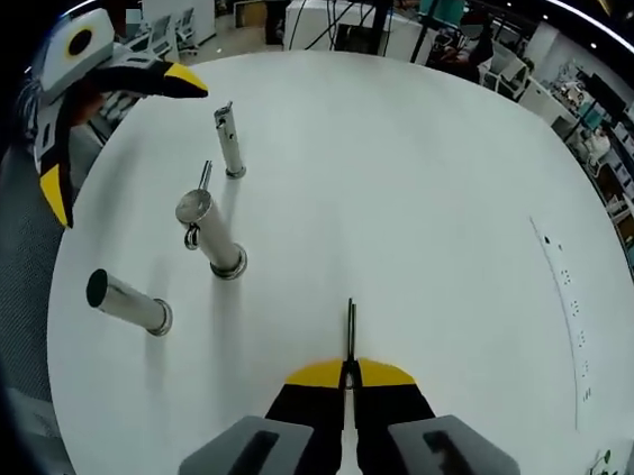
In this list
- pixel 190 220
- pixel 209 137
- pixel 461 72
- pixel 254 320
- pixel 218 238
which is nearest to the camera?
pixel 190 220

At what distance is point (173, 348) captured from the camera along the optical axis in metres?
0.123

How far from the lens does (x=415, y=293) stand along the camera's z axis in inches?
6.00

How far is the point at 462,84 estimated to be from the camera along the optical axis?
40.6 cm

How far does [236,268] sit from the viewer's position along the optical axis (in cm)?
14.8

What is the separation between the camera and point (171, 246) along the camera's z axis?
159 mm

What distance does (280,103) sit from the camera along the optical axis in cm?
25.9

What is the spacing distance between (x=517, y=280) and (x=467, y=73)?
7.210 ft

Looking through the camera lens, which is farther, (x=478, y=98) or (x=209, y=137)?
(x=478, y=98)

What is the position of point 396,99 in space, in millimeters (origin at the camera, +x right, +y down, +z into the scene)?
(110, -204, 292)

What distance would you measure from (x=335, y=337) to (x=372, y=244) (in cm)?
7.2

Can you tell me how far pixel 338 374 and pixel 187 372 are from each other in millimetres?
100

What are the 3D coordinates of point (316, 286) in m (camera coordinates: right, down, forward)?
(0.000, 0.032, 0.152)

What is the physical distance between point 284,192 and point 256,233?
1.64 inches

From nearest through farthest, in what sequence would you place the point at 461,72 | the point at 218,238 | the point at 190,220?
the point at 190,220
the point at 218,238
the point at 461,72

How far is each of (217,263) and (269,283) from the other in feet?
0.118

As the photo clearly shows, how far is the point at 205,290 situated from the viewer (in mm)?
145

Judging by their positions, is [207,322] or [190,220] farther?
[207,322]

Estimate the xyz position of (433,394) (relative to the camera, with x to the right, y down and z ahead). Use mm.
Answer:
(75, 102, 117)

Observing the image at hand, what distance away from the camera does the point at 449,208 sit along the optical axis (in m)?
0.194

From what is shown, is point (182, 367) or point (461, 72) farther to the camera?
point (461, 72)

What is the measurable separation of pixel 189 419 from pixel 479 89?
78.2 centimetres

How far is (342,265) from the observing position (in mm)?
160
